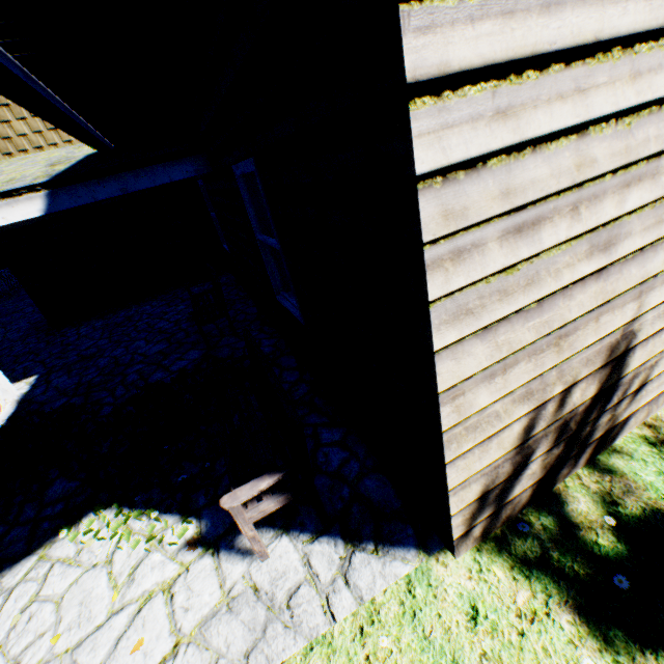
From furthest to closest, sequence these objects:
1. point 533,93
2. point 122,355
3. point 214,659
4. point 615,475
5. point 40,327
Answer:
point 40,327 → point 122,355 → point 615,475 → point 214,659 → point 533,93

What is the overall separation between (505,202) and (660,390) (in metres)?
2.54

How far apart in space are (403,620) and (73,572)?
8.75 feet

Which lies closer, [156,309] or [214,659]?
[214,659]

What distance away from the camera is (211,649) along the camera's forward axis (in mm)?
2055

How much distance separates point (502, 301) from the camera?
1471mm

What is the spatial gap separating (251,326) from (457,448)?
16.5 ft

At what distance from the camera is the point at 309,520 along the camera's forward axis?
264 cm

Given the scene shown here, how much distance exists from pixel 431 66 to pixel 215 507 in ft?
10.9

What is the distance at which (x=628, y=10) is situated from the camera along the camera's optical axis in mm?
1198

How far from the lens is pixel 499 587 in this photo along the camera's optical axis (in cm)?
199

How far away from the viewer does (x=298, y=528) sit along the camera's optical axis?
2602mm

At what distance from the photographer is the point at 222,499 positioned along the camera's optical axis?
2.13m

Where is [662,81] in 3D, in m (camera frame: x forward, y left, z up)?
(1.40, -1.39, 1.06)

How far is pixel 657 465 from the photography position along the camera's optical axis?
7.84ft

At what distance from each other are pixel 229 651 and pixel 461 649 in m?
1.36

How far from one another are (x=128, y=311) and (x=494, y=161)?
9.84 meters

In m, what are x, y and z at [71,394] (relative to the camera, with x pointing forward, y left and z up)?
(5.49, 4.31, -1.04)

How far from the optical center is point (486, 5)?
98 cm

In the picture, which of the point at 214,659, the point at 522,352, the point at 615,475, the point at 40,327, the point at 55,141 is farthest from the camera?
the point at 40,327

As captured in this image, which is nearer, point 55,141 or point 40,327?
point 55,141

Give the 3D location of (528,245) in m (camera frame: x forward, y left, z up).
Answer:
(1.41, -0.84, 0.37)

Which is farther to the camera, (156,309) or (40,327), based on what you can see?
(40,327)
